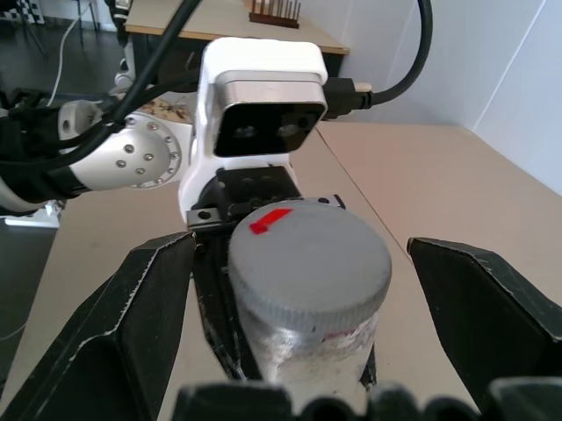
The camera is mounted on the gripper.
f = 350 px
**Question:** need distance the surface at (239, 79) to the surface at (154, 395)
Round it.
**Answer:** Approx. 9 centimetres.

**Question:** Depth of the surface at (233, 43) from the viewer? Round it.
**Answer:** Approx. 12 centimetres.

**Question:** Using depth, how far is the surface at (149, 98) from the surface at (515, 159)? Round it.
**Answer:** Approx. 79 centimetres.

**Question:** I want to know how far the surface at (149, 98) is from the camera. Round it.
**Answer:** Approx. 16 centimetres.

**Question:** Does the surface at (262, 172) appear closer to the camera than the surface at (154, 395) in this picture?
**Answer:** No.

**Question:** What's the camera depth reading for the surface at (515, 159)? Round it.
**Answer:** Approx. 72 centimetres.

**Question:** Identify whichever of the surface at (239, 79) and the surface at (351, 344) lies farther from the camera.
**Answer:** The surface at (239, 79).

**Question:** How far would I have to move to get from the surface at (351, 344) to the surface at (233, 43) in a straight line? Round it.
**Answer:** Approx. 10 centimetres.

